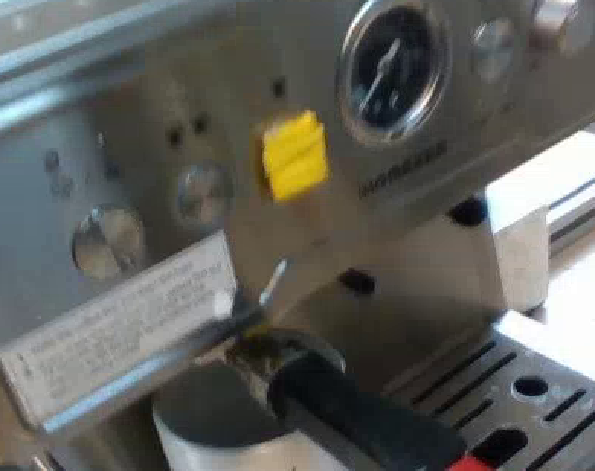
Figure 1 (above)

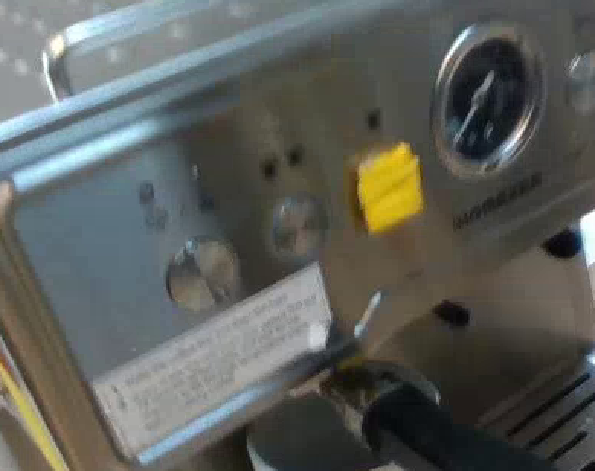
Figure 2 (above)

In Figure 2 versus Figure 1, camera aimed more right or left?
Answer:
left
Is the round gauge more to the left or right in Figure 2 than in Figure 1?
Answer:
right
